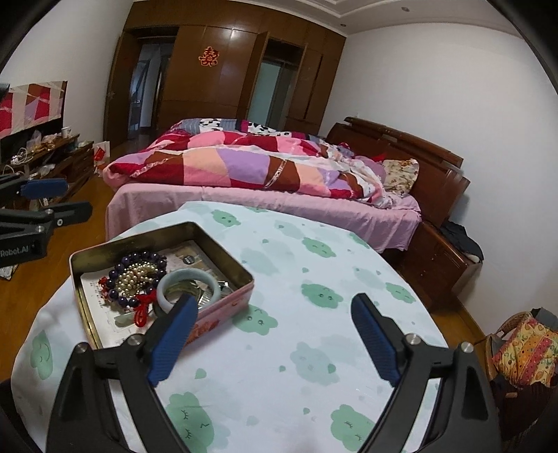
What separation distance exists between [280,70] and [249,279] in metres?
4.383

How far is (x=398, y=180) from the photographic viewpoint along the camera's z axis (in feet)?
4.877

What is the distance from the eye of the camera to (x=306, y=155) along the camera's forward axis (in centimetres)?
133.0

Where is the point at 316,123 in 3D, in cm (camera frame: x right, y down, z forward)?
(76.8, -200.6, 332.6)

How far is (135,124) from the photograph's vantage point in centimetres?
353.5

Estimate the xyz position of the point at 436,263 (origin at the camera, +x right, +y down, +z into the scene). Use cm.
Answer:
(117.3, 18.1, 118.7)

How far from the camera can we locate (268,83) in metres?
3.308

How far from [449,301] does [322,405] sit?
5.581 feet

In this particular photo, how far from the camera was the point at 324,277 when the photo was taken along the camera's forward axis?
0.349 metres

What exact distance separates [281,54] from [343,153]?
2533 mm

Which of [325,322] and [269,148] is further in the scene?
[269,148]

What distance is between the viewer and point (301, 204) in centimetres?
103.8

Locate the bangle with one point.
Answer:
(169,282)

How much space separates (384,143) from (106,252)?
7.848ft

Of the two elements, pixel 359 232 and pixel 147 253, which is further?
pixel 359 232

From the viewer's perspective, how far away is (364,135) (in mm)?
2166

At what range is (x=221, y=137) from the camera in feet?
3.631

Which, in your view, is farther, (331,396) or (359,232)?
(359,232)
